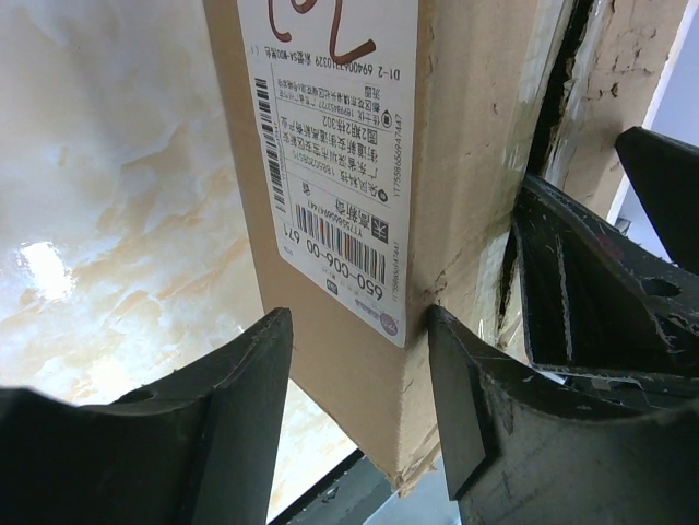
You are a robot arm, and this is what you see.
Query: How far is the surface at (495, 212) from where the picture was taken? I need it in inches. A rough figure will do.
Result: 6 inches
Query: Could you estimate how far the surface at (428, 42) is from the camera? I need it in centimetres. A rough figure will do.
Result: 9 centimetres
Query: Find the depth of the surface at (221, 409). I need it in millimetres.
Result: 75 millimetres
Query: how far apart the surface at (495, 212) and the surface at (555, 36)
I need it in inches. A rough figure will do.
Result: 2 inches
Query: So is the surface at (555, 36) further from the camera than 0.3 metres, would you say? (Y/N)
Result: N
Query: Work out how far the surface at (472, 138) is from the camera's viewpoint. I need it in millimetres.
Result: 116 millimetres
